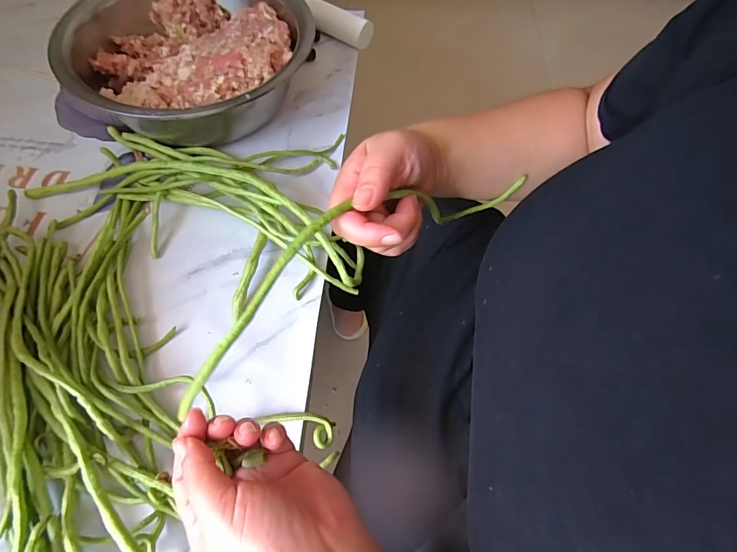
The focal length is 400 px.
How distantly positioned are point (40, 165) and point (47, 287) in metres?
0.203

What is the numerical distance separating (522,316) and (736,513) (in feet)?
0.324

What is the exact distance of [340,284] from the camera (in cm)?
44.1

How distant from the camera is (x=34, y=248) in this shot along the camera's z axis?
0.401 metres

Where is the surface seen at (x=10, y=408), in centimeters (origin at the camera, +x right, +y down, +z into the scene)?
(-29.3, 10.8, 31.9)

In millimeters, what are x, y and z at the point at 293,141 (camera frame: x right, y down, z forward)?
(-102, -182, 528)

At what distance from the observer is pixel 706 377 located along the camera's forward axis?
6.02 inches

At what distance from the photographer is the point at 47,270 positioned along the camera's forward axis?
1.298ft

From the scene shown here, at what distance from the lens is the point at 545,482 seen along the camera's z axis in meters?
0.171

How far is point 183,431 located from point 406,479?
6.43 inches

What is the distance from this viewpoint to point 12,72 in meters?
0.556

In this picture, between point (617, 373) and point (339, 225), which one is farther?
point (339, 225)

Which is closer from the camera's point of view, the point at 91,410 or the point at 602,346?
the point at 602,346

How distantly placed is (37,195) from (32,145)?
0.096 metres

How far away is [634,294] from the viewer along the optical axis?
179mm

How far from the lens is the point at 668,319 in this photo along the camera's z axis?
0.549ft

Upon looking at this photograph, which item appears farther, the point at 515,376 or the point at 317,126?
the point at 317,126

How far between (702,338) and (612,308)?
0.031 m

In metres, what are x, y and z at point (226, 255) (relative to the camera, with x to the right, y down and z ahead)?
(-0.160, -0.023, 0.442)

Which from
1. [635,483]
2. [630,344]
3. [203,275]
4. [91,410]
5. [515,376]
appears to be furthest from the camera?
[203,275]

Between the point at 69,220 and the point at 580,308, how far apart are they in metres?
0.516

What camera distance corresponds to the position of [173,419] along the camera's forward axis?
358 millimetres

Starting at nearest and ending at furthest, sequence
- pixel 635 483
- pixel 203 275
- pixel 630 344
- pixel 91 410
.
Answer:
pixel 635 483 < pixel 630 344 < pixel 91 410 < pixel 203 275
